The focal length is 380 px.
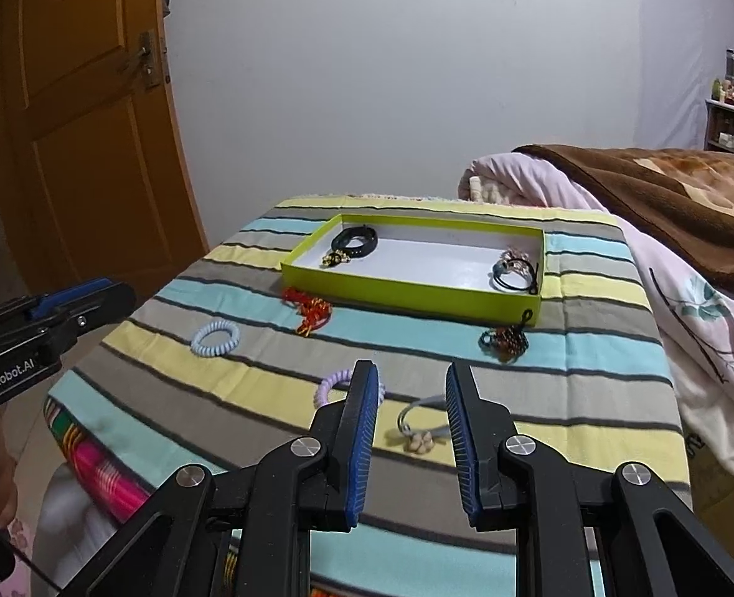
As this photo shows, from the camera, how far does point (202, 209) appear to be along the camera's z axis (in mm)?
1458

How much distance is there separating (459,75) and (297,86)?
624 millimetres

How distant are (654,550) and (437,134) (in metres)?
1.545

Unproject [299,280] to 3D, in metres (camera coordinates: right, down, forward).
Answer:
(-0.075, -0.020, 0.418)

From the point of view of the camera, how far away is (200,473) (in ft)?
0.234

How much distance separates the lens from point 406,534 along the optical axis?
195 millimetres

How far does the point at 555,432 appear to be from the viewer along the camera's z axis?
9.27 inches

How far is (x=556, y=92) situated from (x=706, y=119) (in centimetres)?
120.9

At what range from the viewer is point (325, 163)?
1425mm

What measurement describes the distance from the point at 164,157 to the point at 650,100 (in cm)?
216.9

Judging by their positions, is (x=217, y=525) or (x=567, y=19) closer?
(x=217, y=525)

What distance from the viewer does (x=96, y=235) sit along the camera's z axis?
3.769 ft

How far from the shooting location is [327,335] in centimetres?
36.3

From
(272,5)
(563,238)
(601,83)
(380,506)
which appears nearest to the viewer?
(380,506)

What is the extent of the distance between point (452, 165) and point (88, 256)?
1.519 meters

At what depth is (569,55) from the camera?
1.238m

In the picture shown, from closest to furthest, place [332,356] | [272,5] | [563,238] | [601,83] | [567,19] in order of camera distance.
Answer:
[332,356]
[563,238]
[272,5]
[567,19]
[601,83]

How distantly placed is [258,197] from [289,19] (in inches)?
28.03

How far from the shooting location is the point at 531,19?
114.6cm

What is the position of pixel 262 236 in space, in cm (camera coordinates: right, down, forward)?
(-16.4, -9.4, 57.7)

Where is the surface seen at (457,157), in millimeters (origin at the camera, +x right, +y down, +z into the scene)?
(366, -578, 1465)

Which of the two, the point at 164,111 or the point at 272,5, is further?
the point at 272,5

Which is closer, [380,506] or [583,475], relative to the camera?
[583,475]
